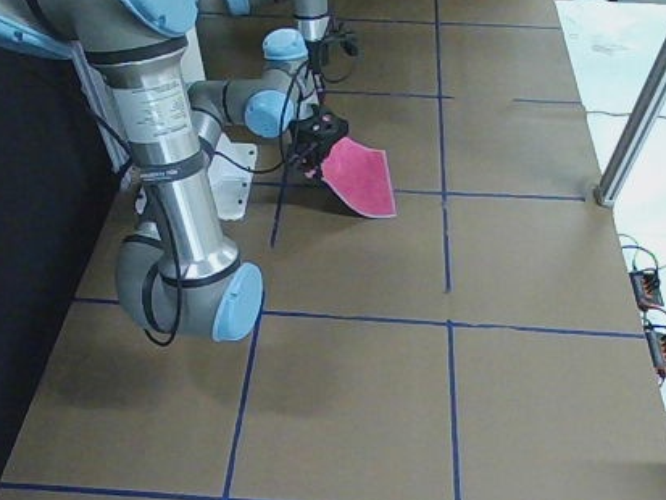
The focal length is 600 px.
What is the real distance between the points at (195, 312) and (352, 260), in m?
0.555
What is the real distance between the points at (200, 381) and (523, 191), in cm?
90.5
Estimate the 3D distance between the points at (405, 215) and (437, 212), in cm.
7.7
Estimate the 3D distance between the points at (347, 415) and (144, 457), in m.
0.373
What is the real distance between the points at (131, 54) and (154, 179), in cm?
15.2
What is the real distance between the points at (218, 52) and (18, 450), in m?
1.319
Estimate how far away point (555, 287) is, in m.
1.294
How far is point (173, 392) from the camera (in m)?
1.140
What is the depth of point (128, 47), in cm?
62.9
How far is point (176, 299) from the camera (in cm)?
85.5
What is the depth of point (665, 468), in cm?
105.6
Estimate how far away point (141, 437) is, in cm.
108.8
